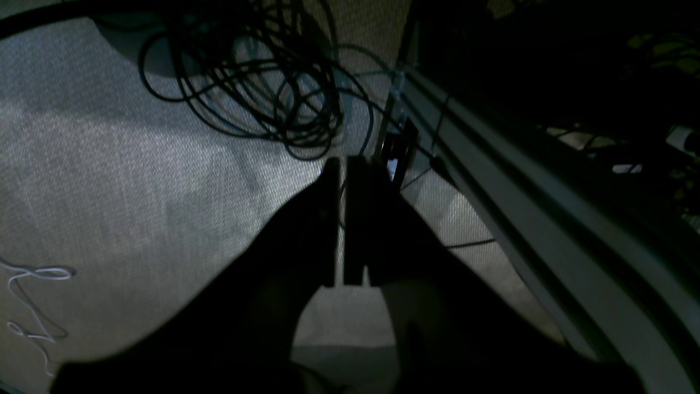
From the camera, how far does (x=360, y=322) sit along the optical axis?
3.376 feet

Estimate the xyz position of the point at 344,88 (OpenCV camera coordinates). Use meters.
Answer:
(-0.022, -0.228, 0.608)

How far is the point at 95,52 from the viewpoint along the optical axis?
570mm

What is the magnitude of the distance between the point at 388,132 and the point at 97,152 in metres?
0.656

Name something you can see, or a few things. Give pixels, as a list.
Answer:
- pale rail (519, 208)

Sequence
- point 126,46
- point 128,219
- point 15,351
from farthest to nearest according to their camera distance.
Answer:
1. point 15,351
2. point 128,219
3. point 126,46

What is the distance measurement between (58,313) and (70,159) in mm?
591

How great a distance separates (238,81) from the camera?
59.5 centimetres

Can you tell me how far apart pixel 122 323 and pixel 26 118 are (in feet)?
2.184

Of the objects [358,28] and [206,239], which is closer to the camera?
[358,28]

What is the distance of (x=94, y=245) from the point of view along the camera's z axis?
2.610 ft

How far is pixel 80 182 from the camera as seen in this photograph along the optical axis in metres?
0.703

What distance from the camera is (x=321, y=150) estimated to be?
0.674 metres

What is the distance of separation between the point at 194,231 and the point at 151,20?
480 mm

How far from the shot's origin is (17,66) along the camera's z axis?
57.9 cm

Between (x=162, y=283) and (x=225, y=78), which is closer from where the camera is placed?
(x=225, y=78)

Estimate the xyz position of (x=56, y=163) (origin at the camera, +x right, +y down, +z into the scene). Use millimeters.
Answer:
(-696, -85, 679)

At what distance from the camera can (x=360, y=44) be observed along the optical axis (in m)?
0.574
